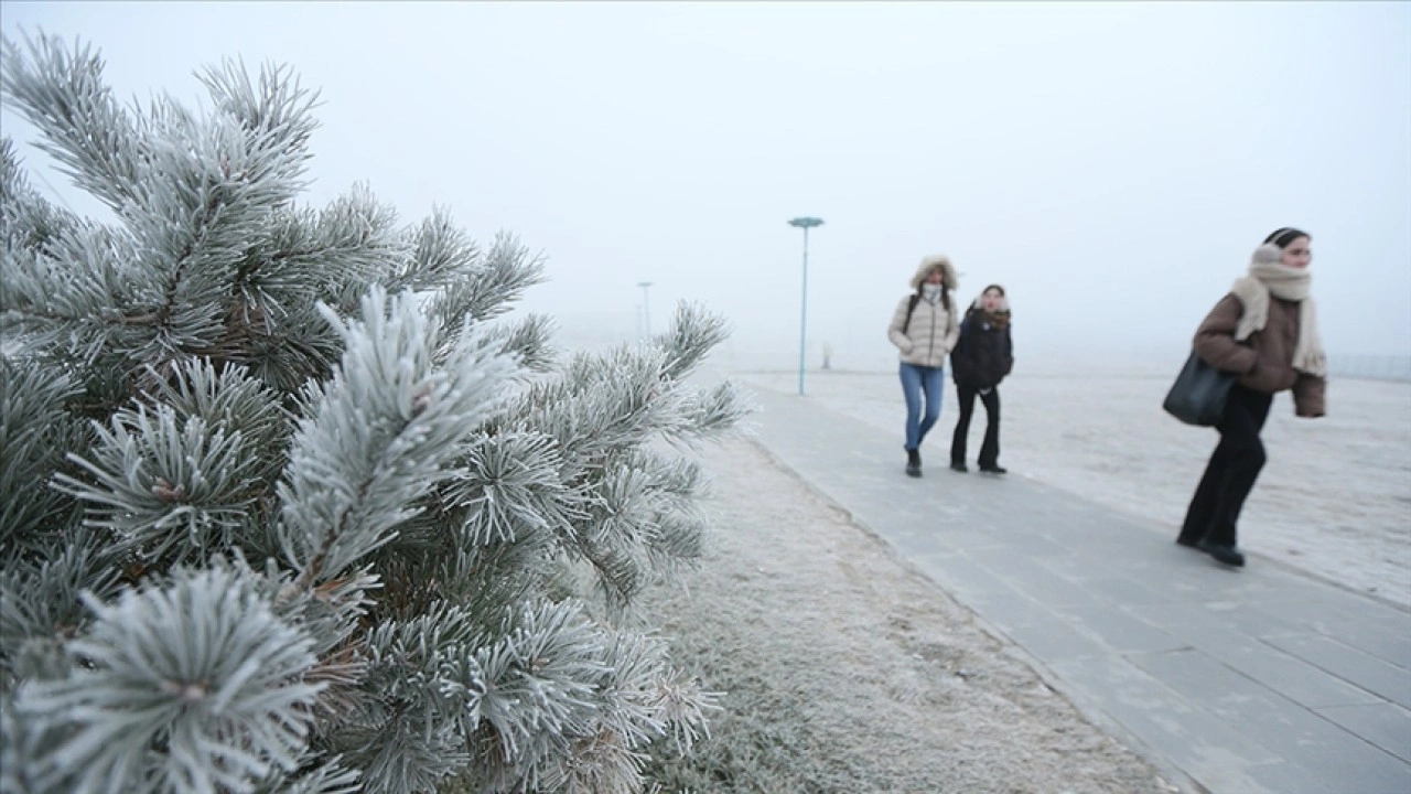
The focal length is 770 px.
Q: Could you tell me how long the woman in brown coat at (1263,369) is in the real world?
a. 3.3 metres b. 1.7 metres
A: b
Q: The cream knitted scarf at (1288,291) to the woman in brown coat at (1263,369), how far?
a. 0.2 metres b. 0.8 metres c. 0.1 metres d. 0.4 metres
A: d
Q: Distance of the cream knitted scarf at (1288,291) from the lens?
a. 9.0 metres b. 5.8 metres c. 3.8 metres d. 2.4 metres
A: c
Q: From this vantage point, how far off is the black trousers at (1229,469)?
a. 1.9 metres b. 0.9 metres c. 8.5 metres d. 4.0 metres
A: d
